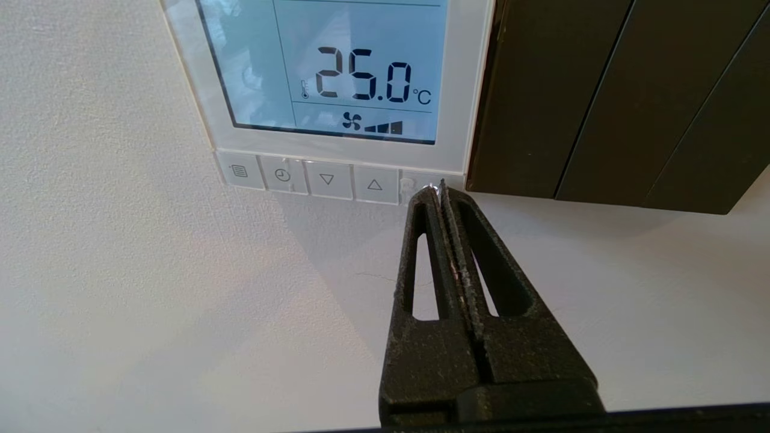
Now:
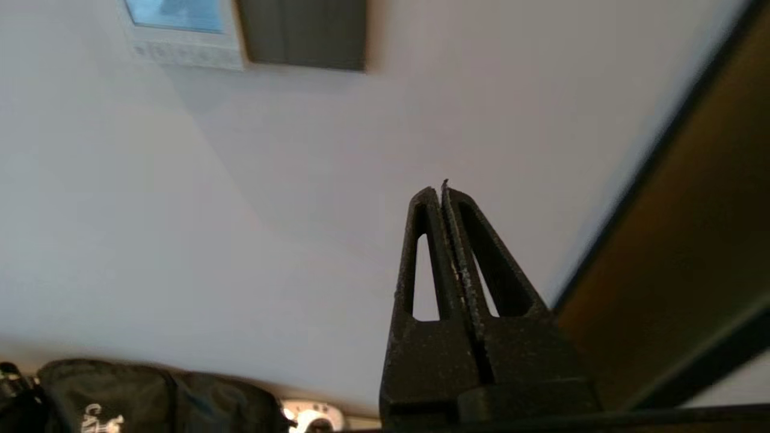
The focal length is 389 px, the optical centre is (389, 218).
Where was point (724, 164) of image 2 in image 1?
out of view
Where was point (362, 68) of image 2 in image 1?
[621, 204]
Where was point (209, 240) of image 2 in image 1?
[283, 404]
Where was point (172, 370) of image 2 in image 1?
out of view
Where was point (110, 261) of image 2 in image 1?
[145, 414]
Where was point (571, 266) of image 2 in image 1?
out of view
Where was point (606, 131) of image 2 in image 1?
out of view
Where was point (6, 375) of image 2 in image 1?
out of view
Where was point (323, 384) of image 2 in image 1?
out of view
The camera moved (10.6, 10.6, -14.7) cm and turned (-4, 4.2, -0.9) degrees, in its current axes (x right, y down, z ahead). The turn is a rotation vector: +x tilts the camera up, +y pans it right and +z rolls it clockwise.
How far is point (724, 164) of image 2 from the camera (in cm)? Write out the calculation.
Match in image 1: out of view, so can't triangulate
Estimated depth ≈ 34.8 cm
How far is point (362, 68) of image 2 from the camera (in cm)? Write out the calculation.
Match in image 1: (621, 204)
Lens distortion: small
Corrected for the turn = (621, 204) rotated by (4, -4.2, 0.9) degrees = (585, 181)
Shift in x = 585 - 362 = 223 px
Pixels from centre = 585 - 389 = 196 px
Depth = (focal length · move right - pixels from centre · move ahead) / shift = (389 · 10.6 - 196 · (-14.7)) / 223 = (4123.4 - (-2881.2)) / 223 = 7004.6 / 223 = 31.4 cm
